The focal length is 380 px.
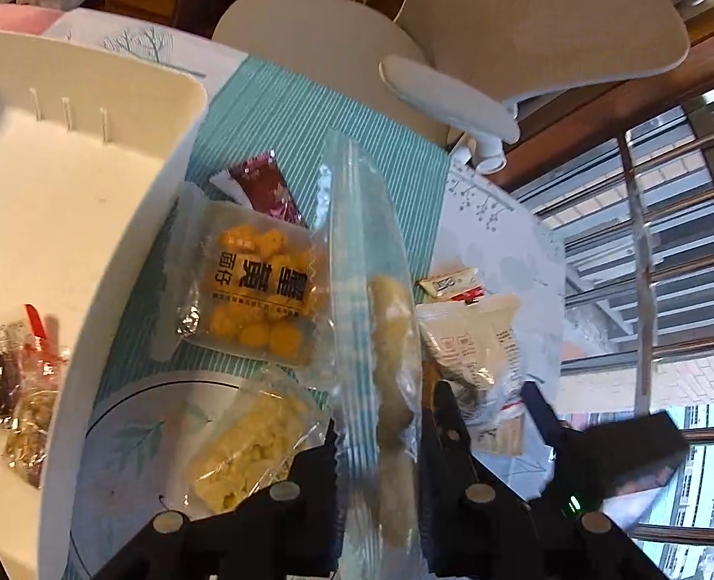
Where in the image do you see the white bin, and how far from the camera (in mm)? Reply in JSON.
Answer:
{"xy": [67, 215], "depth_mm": 202}

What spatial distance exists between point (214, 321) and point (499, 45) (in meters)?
0.627

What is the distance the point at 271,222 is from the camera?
0.739 ft

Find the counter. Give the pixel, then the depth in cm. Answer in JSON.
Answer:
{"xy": [501, 252], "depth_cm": 37.4}

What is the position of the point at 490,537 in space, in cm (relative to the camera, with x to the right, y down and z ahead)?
(2.6, 4.8, 5.9)

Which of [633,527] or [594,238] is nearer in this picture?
[633,527]

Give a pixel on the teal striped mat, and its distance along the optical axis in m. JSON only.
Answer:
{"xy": [315, 122], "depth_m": 0.312}

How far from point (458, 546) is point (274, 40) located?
734mm

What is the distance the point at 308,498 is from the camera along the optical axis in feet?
0.251

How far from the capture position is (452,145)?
64.8 centimetres

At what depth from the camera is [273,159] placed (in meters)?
0.266

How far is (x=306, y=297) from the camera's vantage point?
0.732 feet

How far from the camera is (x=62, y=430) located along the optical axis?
0.389ft

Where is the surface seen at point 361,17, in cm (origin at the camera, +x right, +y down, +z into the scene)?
(0.1, -60.1, 67.9)

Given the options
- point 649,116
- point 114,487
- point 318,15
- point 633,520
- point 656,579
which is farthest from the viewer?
point 318,15

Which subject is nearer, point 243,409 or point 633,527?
point 633,527

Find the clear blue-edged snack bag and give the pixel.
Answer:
(377, 339)

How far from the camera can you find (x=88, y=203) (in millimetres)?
211

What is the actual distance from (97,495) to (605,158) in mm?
908

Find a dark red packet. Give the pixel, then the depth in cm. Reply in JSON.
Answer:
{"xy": [266, 193], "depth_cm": 25.2}

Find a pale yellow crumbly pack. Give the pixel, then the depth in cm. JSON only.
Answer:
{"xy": [247, 450], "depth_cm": 19.5}

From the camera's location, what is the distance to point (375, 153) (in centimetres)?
33.1
